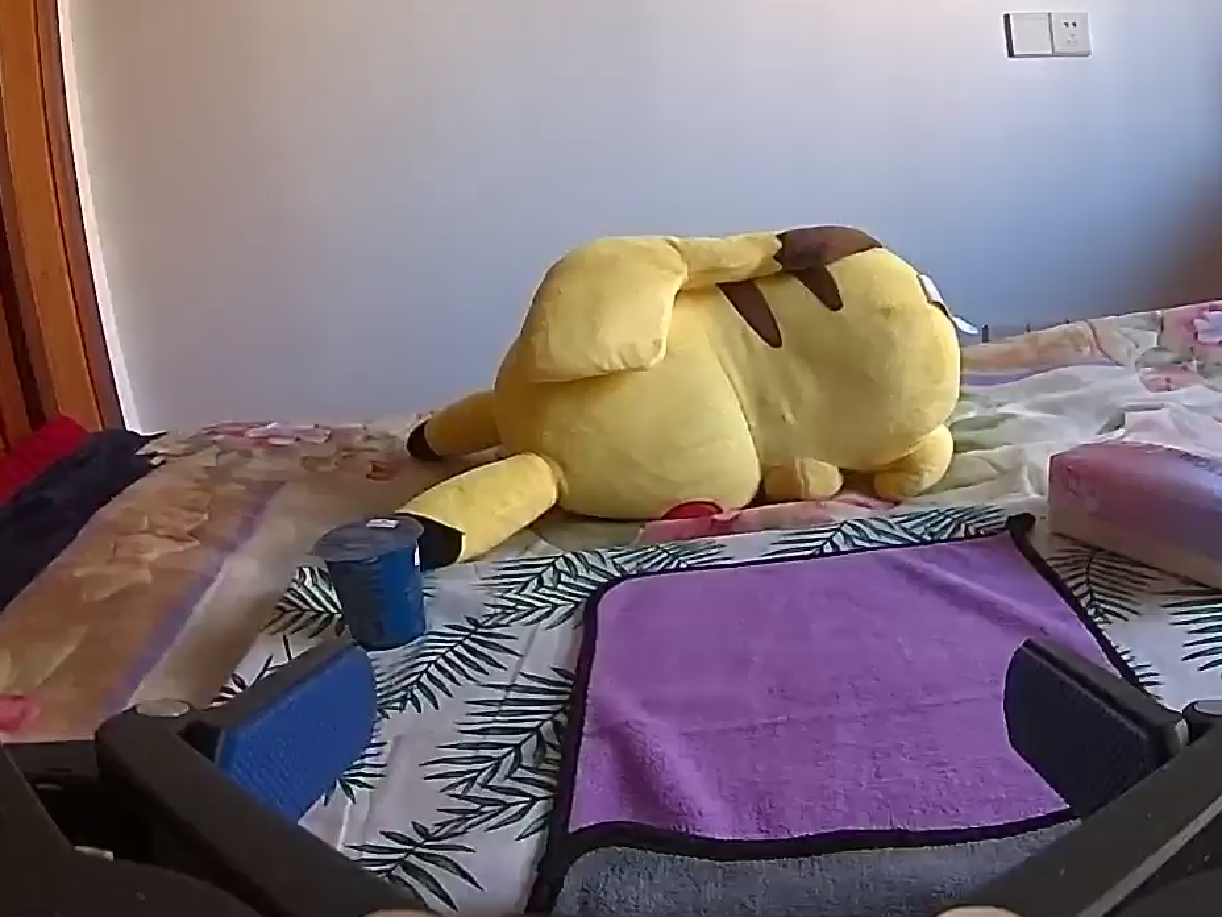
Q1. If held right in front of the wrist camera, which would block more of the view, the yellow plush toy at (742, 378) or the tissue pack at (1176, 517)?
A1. The yellow plush toy.

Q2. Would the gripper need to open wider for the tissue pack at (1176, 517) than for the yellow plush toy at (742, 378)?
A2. No.

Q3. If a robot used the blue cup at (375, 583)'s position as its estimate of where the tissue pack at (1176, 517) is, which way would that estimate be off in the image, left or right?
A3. Left.

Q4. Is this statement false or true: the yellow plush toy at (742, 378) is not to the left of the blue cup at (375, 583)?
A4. True.

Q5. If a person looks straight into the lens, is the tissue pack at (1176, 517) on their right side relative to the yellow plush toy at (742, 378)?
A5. No.

